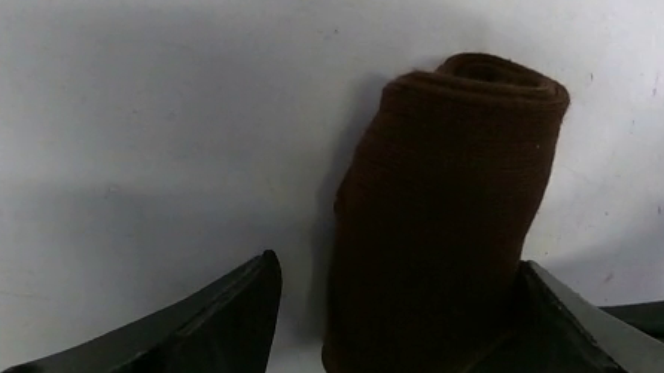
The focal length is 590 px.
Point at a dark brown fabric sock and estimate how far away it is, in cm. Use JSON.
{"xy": [442, 186], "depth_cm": 13.3}
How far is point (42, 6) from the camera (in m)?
0.11
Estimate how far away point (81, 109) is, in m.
0.12
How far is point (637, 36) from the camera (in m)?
0.20
